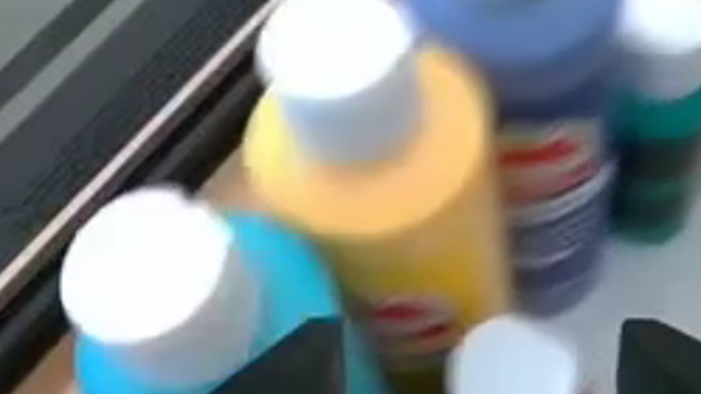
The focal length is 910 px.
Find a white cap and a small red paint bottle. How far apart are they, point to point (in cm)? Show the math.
White cap: at (156, 274), depth ≈ 14.0 cm
Small red paint bottle: at (519, 392), depth ≈ 18.9 cm
Gap across the image ≈ 6.8 cm
Depth gap = 18.9 − 14.0 = 4.9 cm
Distance = √(gap across the image² + depth gap²) = √(6.8² + 4.9²) = 8.4 cm
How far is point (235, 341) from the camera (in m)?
0.150
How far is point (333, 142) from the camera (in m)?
0.167
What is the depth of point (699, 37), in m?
0.229
